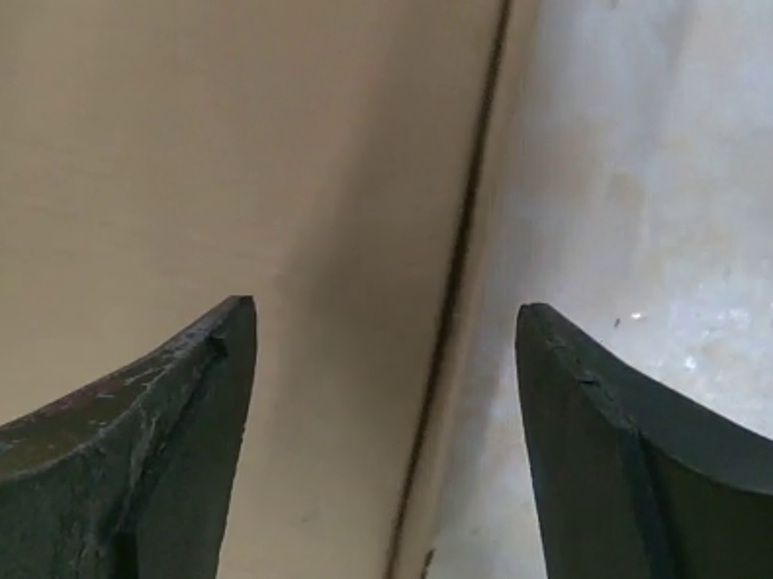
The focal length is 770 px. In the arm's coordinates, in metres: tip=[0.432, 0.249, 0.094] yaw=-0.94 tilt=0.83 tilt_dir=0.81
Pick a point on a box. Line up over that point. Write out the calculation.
Box: at (116, 71)
Going straight down, the gripper lands at: (397, 308)
Offset right in the image ≈ -0.072 m
Offset up in the image ≈ 0.054 m
Image right, in the arm's axes = (cos(yaw), sin(yaw)) = (cos(-0.94), sin(-0.94)) = (0.590, -0.808)
Image up, in the arm's axes = (-sin(yaw), cos(yaw)) = (0.808, 0.590)
Move = offset right × image right + offset up × image up = -0.072 × (0.590, -0.808) + 0.054 × (0.808, 0.590) = (0.001, 0.090) m
New position = tip + move = (0.432, 0.249) + (0.001, 0.090) = (0.433, 0.339) m
Length of the move = √(0.001² + 0.090²) = 0.090 m
Lined up before moving (within 0.02 m)? 0.090 ≥ 0.02, so no
